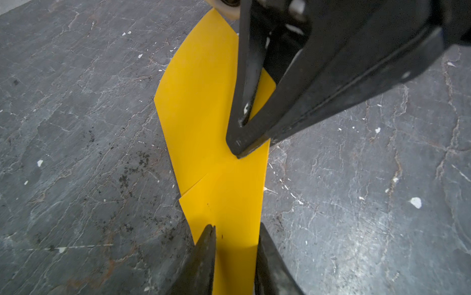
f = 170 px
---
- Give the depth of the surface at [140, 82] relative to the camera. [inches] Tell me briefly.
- 7.1 inches, roughly.
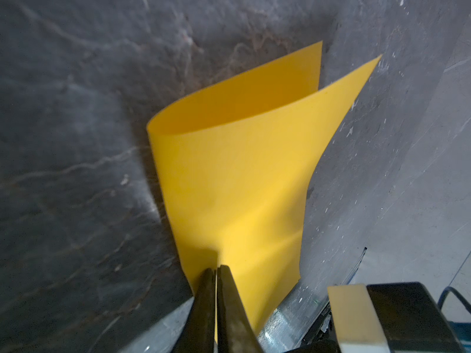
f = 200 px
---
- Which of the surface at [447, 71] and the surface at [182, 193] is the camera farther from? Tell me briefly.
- The surface at [447, 71], by depth.
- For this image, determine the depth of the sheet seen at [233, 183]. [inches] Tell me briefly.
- Approximately 3.2 inches.
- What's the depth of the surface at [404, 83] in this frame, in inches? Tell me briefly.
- 9.7 inches, roughly.
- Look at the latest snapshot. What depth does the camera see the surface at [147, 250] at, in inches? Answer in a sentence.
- It's about 2.6 inches away.
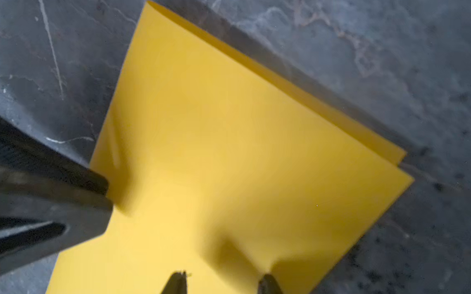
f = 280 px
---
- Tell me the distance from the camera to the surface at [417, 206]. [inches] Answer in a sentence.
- I'd estimate 3.3 inches.
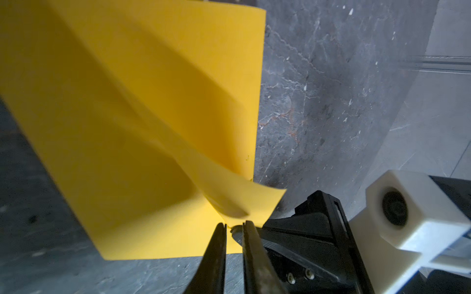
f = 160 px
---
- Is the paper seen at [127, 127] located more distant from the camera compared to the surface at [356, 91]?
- no
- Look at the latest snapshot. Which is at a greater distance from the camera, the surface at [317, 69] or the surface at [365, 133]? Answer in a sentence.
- The surface at [365, 133] is deeper.
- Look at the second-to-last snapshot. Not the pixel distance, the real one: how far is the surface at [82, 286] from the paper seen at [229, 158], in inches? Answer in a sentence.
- My estimate is 4.1 inches.
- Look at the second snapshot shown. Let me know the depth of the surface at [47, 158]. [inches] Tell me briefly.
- 1.5 inches.
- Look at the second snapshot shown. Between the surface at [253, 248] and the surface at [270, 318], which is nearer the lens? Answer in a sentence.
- The surface at [253, 248] is closer to the camera.
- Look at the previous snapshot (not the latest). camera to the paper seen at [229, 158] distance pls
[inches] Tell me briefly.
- Roughly 3.8 inches.
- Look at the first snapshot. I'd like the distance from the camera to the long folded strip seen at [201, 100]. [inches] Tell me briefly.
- Estimated at 4.8 inches.
